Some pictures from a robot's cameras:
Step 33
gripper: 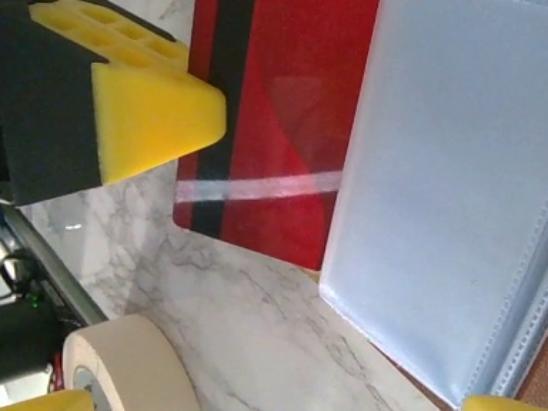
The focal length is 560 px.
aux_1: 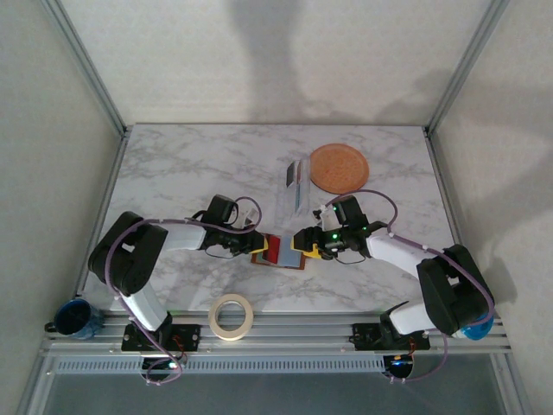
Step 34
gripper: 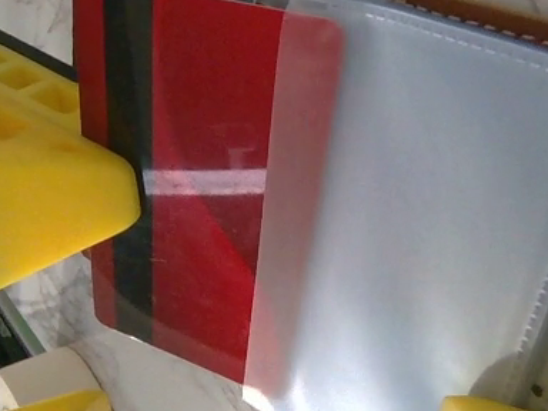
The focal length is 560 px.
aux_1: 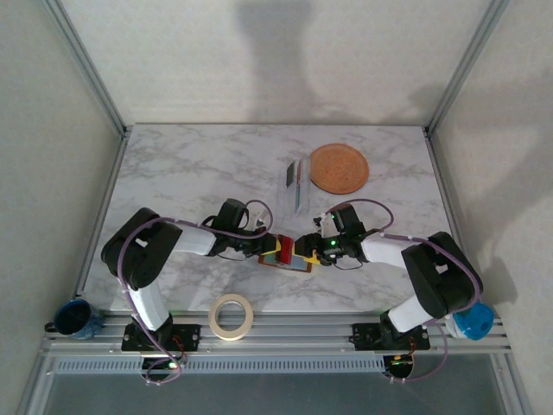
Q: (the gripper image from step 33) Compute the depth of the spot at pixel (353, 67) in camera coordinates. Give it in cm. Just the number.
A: 14.7
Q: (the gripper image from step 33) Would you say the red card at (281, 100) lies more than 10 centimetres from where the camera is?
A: Yep
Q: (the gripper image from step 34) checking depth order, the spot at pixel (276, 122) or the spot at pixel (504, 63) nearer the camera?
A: spot at pixel (504, 63)
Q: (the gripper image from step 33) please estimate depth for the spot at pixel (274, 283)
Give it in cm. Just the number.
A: 21.1
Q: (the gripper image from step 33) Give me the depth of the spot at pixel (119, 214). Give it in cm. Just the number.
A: 32.3
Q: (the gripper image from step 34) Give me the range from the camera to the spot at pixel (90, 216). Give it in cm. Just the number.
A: 11.7
